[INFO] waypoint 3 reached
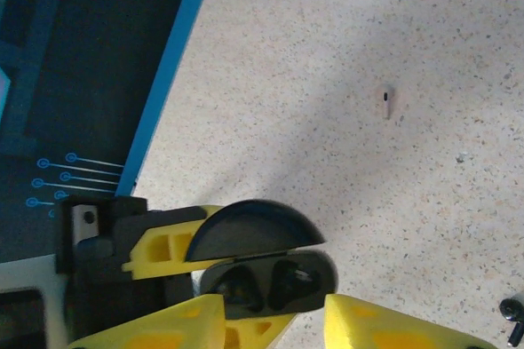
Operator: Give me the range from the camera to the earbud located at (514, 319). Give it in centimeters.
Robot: 24.3
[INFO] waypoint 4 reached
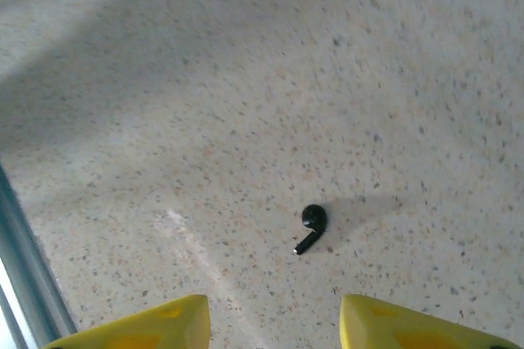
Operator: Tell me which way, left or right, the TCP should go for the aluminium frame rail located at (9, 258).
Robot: left
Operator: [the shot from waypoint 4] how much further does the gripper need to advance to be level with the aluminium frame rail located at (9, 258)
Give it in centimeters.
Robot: 17.0
